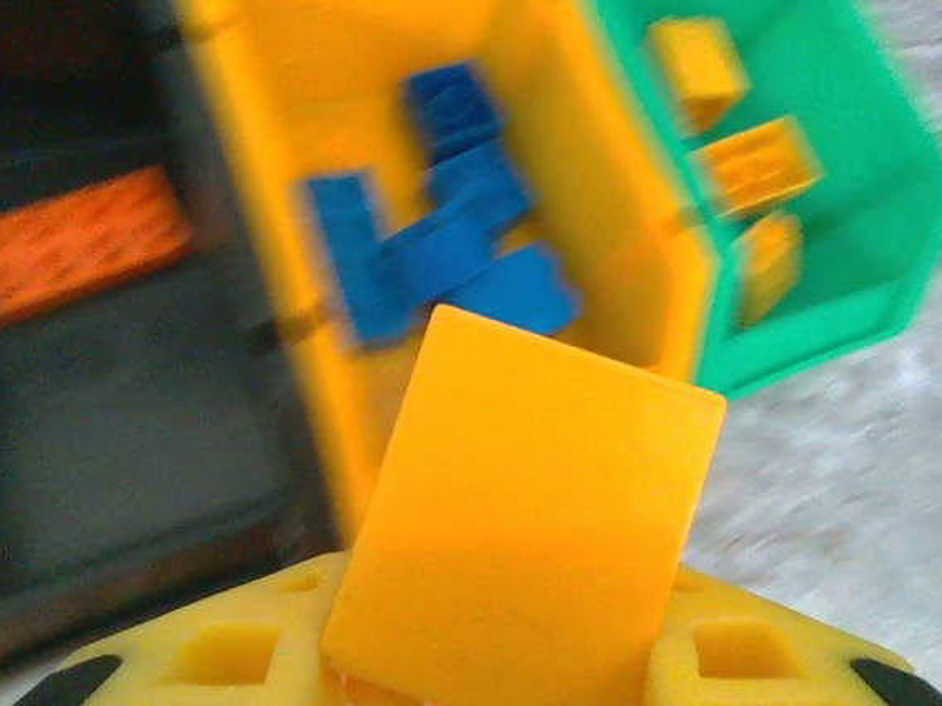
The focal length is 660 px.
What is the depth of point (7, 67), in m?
0.199
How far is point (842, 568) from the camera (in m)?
0.266
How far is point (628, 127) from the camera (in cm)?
20.2
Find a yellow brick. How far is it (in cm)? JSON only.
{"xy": [506, 583], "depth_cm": 6.5}
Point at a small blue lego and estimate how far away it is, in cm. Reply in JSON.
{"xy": [455, 112], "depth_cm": 25.6}
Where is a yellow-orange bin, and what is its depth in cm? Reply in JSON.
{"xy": [307, 37], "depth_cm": 22.9}
